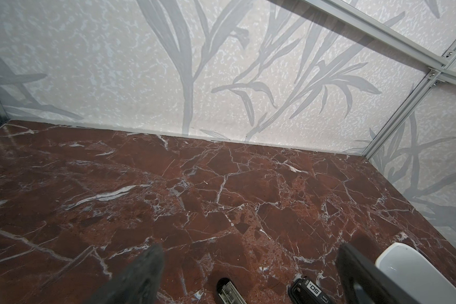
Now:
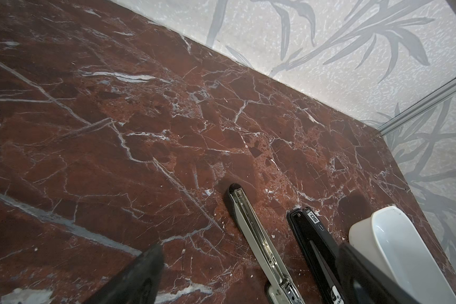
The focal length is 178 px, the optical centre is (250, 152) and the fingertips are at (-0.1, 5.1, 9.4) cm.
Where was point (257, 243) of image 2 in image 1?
out of view
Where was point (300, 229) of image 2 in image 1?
out of view
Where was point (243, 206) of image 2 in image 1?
out of view
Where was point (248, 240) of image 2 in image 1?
out of view
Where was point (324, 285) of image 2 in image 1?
out of view
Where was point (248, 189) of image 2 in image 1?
[240, 276]
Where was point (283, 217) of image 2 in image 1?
[284, 295]
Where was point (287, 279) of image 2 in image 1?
out of view
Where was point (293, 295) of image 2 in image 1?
out of view
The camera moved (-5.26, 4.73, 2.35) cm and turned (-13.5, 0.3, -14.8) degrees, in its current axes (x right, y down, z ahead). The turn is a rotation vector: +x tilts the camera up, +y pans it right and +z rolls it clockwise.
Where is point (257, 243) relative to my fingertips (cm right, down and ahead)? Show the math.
In image 1: out of view, so can't triangulate
Depth by eye ≈ 24.2 cm
Right of the camera ≈ 1.0 cm
Down from the camera ≈ 11.6 cm
Offset = (right, down, depth) - fingertips = (1.0, 11.6, 24.2) - (-0.1, 5.1, 9.4) = (1.1, 6.5, 14.8) cm
Would closing now pinch that exact spot? no
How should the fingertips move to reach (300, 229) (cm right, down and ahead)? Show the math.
In image 1: out of view, so can't triangulate
Depth by eye ≈ 30.8 cm
Right of the camera ≈ 8.8 cm
Down from the camera ≈ 12.5 cm
Offset = (right, down, depth) - fingertips = (8.8, 12.5, 30.8) - (-0.1, 5.1, 9.4) = (8.9, 7.4, 21.4) cm
Would closing now pinch that exact spot? no
